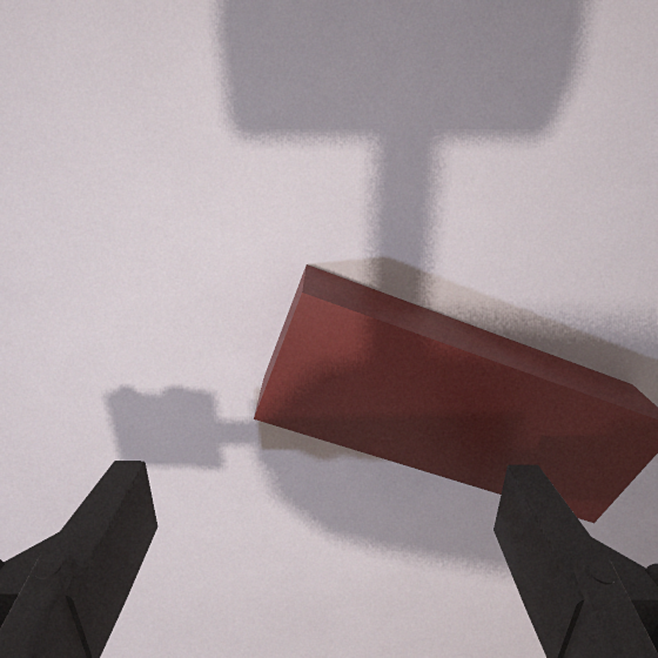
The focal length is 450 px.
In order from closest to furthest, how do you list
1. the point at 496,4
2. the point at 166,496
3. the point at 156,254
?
the point at 496,4 < the point at 156,254 < the point at 166,496

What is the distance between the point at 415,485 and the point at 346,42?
0.453 feet

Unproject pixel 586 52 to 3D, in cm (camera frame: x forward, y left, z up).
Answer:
(10.4, -5.9, 6.4)

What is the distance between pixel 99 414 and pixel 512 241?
0.455 ft

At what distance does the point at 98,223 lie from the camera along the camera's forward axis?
121 millimetres

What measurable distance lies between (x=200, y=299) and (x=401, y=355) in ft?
0.197

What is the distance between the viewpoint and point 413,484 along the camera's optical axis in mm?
162

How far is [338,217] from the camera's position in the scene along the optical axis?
120 mm

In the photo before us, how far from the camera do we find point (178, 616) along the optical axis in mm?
195

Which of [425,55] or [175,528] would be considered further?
[175,528]

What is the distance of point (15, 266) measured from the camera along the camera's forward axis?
126 mm

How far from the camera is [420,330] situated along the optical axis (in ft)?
0.372

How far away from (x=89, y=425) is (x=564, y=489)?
151 millimetres

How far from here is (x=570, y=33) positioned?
0.335 feet

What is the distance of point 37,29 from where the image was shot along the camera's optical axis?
102 mm

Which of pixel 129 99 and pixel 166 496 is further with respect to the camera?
pixel 166 496

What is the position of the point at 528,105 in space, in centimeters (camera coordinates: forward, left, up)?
(10.8, -4.8, 5.4)
